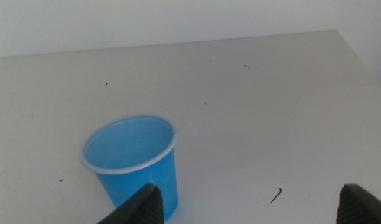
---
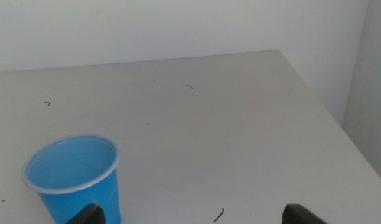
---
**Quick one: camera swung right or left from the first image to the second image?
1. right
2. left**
1

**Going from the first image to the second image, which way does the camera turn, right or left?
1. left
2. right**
2

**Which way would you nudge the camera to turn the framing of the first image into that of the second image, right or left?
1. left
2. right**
2

